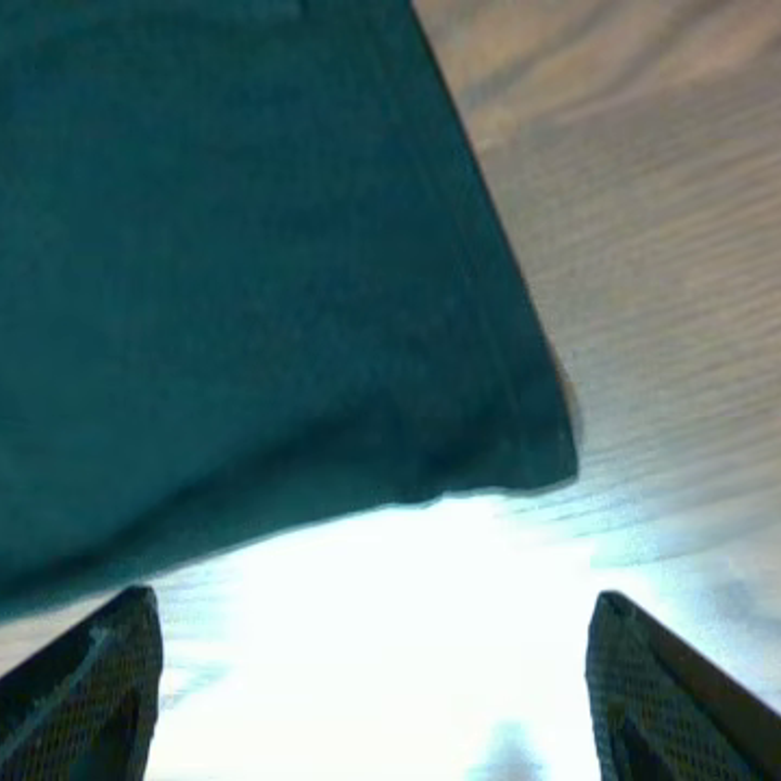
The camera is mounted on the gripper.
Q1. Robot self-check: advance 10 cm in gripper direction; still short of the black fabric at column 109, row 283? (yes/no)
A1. yes

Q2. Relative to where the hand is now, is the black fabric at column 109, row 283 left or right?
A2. left

